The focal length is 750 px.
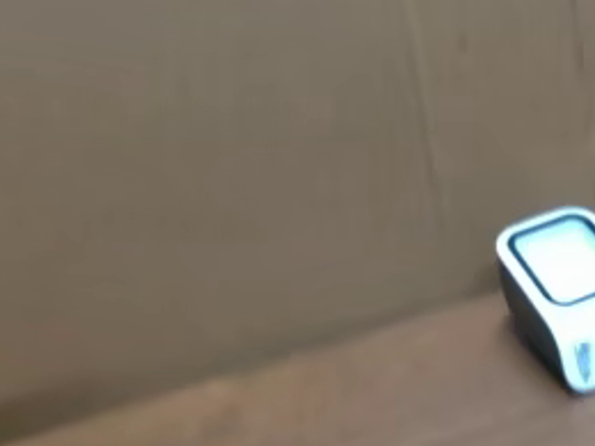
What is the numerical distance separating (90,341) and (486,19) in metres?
0.447

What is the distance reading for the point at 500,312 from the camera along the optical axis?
66.6 centimetres

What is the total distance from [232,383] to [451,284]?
224 mm

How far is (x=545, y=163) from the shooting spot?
2.178ft

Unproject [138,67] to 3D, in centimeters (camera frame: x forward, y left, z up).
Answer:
(59.0, 12.6, 12.4)

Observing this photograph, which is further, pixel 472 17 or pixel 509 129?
pixel 509 129

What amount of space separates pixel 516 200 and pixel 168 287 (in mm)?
324

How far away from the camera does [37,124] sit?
59.8 cm

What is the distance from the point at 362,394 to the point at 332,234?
143mm

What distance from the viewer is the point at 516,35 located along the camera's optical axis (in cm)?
61.5

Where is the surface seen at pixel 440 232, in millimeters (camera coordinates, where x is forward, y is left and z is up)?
(678, -130, -8)

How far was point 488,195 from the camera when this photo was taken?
670 mm

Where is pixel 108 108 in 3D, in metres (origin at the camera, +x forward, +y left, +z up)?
(0.600, 0.152, 0.092)

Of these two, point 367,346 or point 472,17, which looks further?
point 367,346

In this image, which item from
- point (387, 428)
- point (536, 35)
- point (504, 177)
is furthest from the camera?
point (504, 177)

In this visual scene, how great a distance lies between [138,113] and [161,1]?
0.300 ft

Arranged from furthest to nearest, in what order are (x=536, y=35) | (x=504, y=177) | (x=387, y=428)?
(x=504, y=177) > (x=536, y=35) > (x=387, y=428)

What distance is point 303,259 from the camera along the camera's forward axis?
673 mm

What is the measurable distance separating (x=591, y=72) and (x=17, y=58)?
1.555 feet

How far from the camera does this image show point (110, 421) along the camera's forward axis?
67.5 cm

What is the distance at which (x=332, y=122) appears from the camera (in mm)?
626

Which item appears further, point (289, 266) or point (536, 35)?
point (289, 266)

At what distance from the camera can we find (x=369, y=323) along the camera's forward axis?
0.700 m
